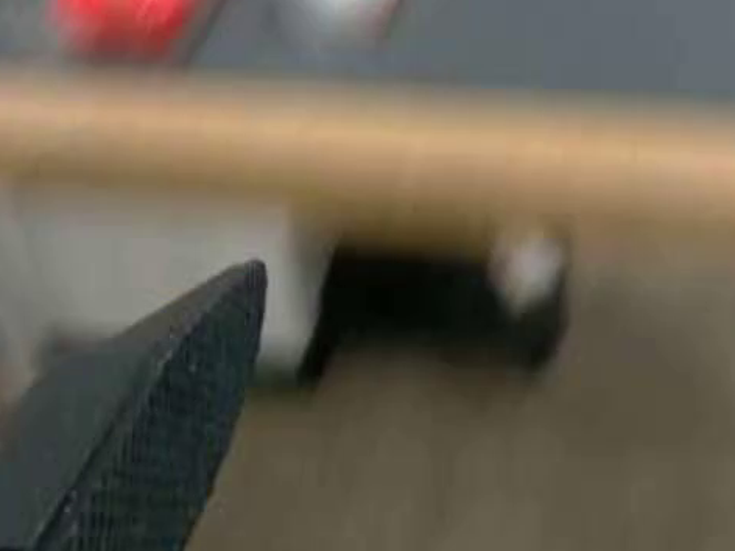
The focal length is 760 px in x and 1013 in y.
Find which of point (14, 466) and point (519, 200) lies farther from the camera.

point (519, 200)

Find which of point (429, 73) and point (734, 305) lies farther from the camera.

point (734, 305)

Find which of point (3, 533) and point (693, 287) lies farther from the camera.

point (693, 287)

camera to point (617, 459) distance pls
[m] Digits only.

1.100

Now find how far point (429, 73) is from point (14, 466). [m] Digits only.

0.253

